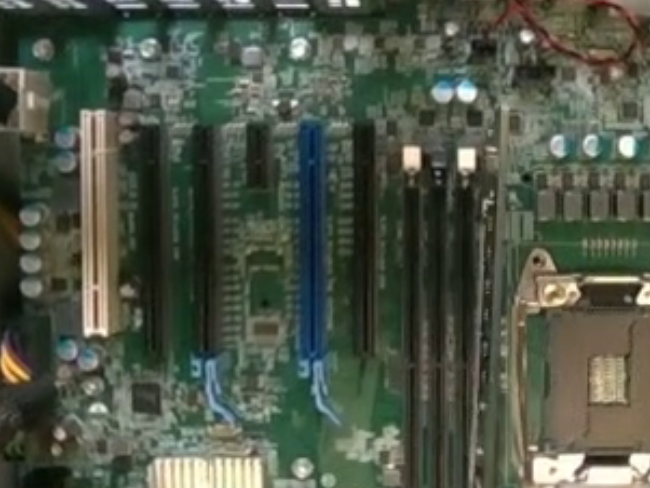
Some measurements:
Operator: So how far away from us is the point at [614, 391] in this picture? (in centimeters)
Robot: 32.9 centimeters
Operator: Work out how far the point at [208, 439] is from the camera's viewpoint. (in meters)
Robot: 0.347 meters
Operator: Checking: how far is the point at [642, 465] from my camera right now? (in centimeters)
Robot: 32.9 centimeters
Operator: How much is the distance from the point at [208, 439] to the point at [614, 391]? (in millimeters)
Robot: 163 millimeters
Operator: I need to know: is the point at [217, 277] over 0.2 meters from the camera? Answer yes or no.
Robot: yes
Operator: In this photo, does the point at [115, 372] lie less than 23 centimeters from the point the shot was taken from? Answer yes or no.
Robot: no
